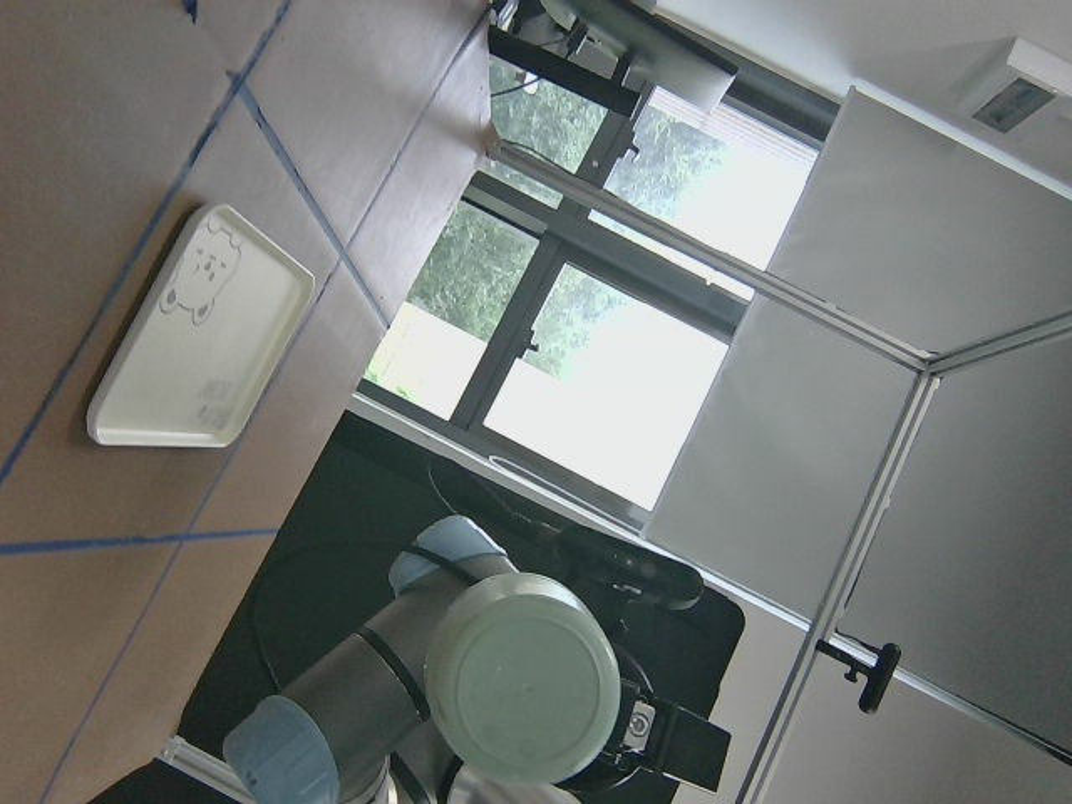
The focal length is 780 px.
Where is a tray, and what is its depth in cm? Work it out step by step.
Pixel: (221, 314)
Endpoints: (150, 444), (263, 235)
Size in the image = √((263 - 150)² + (444 - 235)²) = 238 px
Real size ≈ 22.5 cm
Distance = focal length · real size / size in the image = 780 · 22.5 / 238 = 73.7 cm
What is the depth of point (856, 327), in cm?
140.0
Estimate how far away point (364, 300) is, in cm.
118.6
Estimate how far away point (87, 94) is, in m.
0.463
